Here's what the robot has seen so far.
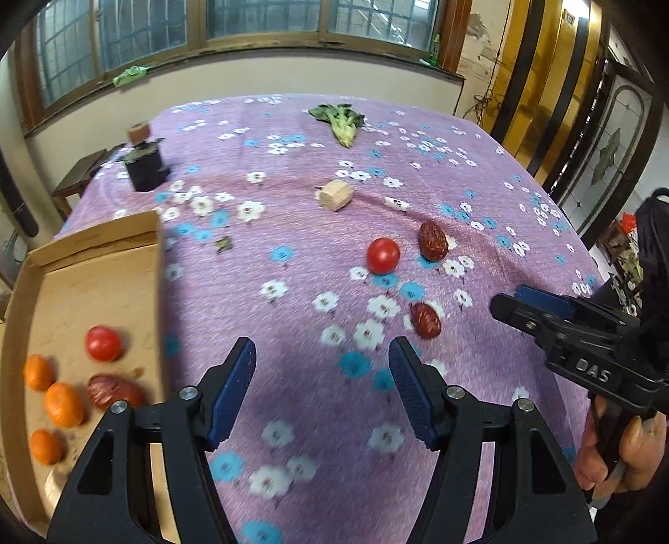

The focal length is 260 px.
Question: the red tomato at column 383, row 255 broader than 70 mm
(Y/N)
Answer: N

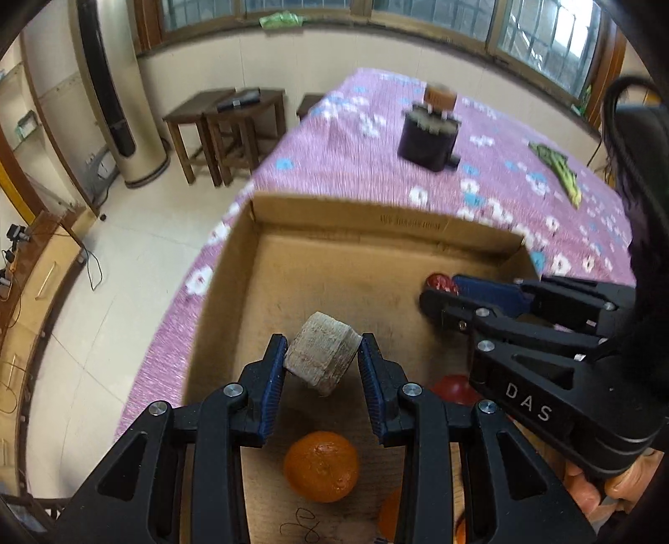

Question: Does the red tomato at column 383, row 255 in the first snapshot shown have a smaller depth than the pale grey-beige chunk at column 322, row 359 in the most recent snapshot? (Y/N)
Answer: N

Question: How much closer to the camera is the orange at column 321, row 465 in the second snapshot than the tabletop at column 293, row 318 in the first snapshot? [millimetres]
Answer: 114 mm

